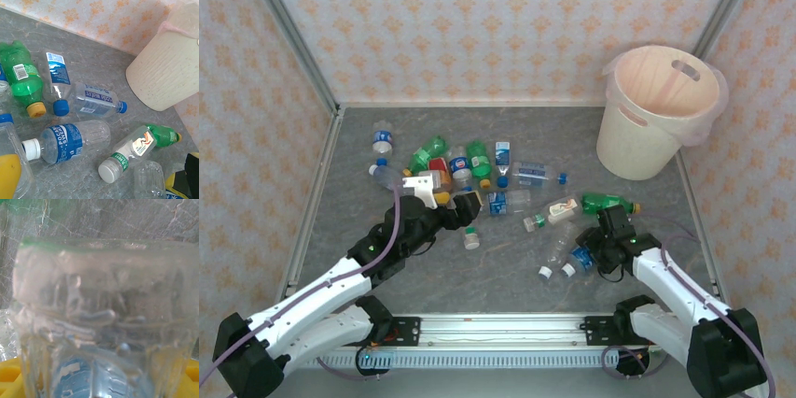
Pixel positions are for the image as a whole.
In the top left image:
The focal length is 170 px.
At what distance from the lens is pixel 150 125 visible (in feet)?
1.49

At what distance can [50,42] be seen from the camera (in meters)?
0.49

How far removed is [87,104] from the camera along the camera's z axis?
0.37m

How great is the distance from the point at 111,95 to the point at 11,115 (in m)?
0.22

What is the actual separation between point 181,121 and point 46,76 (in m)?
0.58

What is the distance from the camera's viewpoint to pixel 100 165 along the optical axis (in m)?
0.32

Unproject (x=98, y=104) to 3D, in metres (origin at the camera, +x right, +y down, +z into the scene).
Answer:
(-0.002, 0.012, 0.376)

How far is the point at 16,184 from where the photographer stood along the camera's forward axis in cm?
9.2

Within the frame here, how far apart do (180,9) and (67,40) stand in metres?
0.34

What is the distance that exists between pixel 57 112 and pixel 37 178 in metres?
0.12

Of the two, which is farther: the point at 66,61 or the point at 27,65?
the point at 66,61

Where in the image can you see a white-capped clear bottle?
(129, 152)

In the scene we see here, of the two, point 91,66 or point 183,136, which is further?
point 183,136

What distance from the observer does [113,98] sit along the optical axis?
0.41m

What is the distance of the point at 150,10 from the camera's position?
66.2 cm

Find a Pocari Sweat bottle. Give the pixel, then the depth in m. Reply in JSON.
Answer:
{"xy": [67, 140], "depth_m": 0.267}

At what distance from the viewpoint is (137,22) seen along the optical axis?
0.69m

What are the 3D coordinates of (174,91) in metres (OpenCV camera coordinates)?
(0.235, -0.024, 0.528)

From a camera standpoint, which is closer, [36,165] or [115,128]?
[36,165]
